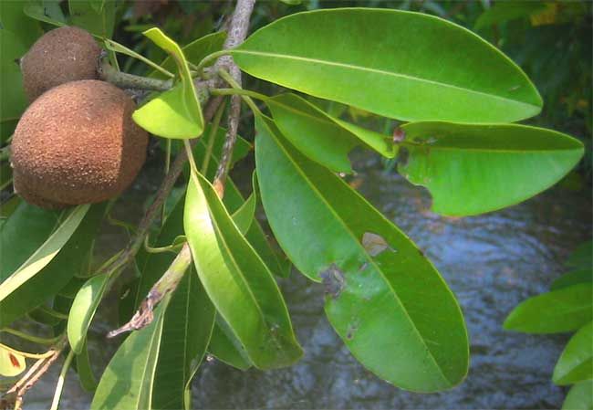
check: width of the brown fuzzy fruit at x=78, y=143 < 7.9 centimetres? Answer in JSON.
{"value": true}

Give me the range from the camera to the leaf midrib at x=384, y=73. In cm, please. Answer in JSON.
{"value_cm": 42.2}

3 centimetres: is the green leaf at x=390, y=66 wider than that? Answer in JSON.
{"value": true}

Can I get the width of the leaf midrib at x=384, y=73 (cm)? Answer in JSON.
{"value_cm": 0.1}

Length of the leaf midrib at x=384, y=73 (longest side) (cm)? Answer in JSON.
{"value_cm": 12.0}

